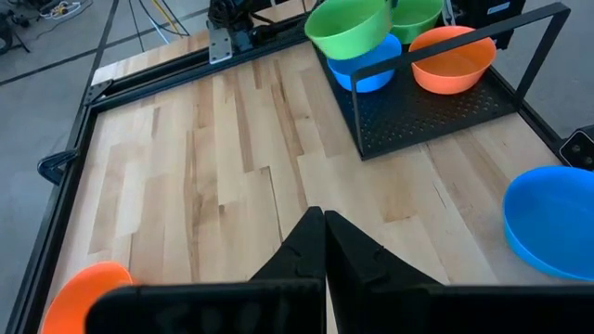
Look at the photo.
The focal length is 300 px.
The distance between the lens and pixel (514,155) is 38.7 cm.
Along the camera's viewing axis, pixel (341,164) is 44.2 cm out.
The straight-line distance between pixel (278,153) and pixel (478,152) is 28.5 cm.
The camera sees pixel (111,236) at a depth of 47.1 cm.
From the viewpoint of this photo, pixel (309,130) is 49.2 cm away.
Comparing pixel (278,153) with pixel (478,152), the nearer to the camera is pixel (478,152).
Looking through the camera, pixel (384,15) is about 35.6 cm away.
